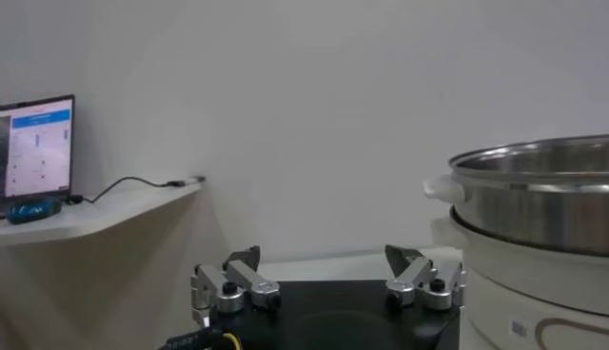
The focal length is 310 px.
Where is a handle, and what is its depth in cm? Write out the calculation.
Location: (441, 187)
Endpoints: (423, 189), (463, 189)
Size in pixels = 463 - 423 = 40 px
Actual size ~ 4.7 cm
Distance = focal length * actual size / size in pixels = 310 * 4.7 / 40 = 36.4 cm
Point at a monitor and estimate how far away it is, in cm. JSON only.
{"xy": [36, 123], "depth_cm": 74.7}
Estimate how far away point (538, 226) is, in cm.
29.1
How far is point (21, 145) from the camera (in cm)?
74.3
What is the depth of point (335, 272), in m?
0.627
